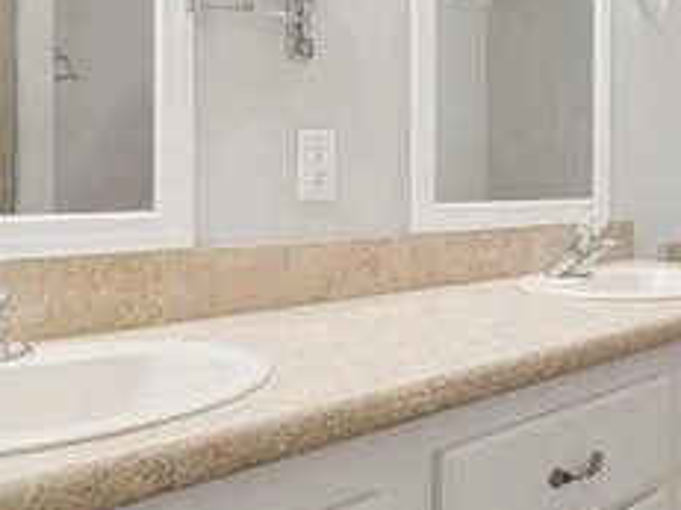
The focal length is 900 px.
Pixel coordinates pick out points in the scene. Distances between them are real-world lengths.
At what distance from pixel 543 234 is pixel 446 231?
1.03ft

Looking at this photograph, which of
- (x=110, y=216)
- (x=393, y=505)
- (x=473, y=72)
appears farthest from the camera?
(x=473, y=72)

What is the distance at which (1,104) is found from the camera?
4.17 ft

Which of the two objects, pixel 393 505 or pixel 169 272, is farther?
pixel 169 272

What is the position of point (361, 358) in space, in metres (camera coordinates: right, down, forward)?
(0.03, 0.12, 1.10)

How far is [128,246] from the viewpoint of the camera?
4.44ft

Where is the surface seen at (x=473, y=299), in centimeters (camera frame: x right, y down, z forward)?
(24, 8, 159)

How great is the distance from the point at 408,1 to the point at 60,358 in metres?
0.91

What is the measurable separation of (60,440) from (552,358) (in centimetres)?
57

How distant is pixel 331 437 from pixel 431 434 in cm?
16

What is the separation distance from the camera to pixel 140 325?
1.36 metres

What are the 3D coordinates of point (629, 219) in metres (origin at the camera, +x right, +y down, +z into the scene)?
(0.75, -0.09, 2.23)

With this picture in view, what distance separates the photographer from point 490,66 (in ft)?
6.07

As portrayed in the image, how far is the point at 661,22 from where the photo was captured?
2309mm

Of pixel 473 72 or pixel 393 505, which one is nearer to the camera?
pixel 393 505

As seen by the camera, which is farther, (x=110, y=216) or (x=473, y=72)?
(x=473, y=72)

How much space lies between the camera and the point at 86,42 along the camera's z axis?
134 cm

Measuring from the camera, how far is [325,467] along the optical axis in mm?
895

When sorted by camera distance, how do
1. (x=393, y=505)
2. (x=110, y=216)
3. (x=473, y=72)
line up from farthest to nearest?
(x=473, y=72) → (x=110, y=216) → (x=393, y=505)

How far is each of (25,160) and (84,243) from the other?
130 mm

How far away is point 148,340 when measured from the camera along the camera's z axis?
1.24 metres

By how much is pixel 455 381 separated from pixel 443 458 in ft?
0.29

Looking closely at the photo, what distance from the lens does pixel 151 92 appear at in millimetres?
1384
